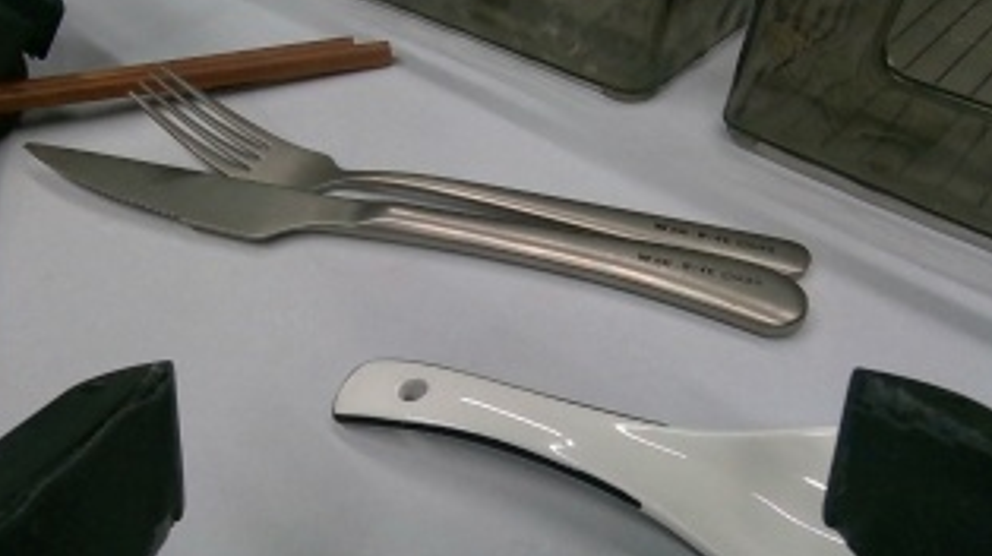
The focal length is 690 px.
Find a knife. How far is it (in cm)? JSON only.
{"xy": [731, 292], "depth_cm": 16.1}
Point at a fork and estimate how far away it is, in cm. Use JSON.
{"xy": [229, 143], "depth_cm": 21.7}
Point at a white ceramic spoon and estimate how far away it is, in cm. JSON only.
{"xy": [728, 484], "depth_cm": 13.1}
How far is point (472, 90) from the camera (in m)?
0.23
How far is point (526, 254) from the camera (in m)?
0.17
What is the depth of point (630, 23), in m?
0.20
